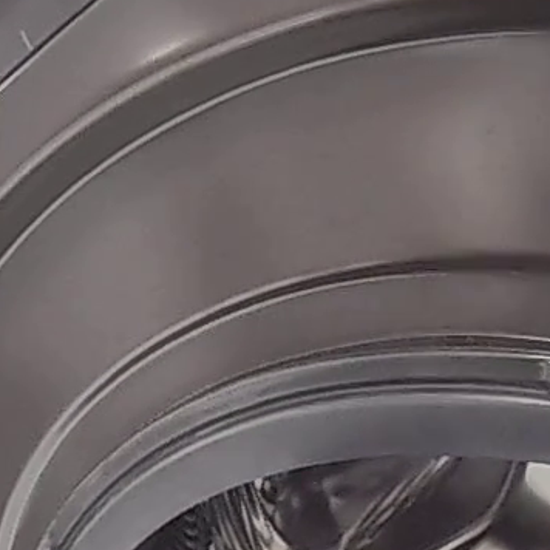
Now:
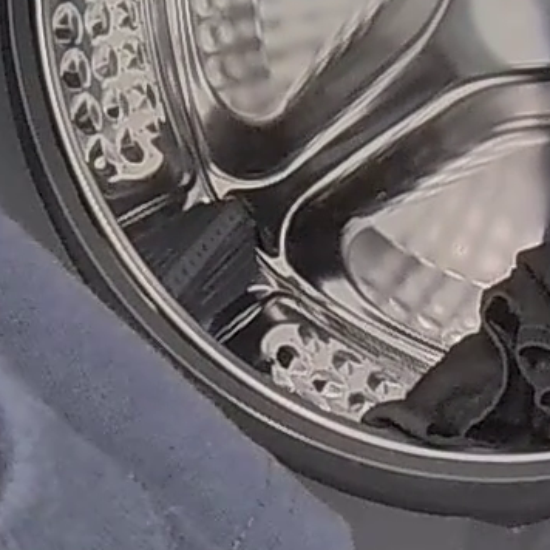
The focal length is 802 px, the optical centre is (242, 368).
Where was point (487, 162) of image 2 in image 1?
out of view
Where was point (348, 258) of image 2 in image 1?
out of view
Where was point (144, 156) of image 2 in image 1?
out of view
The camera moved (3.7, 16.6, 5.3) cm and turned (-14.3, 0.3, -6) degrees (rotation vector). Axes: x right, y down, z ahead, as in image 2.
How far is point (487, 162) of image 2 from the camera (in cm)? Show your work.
Match in image 1: out of view, so can't triangulate
Estimated depth ≈ 44.3 cm
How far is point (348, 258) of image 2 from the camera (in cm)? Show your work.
Match in image 1: out of view, so can't triangulate
Estimated depth ≈ 52.7 cm
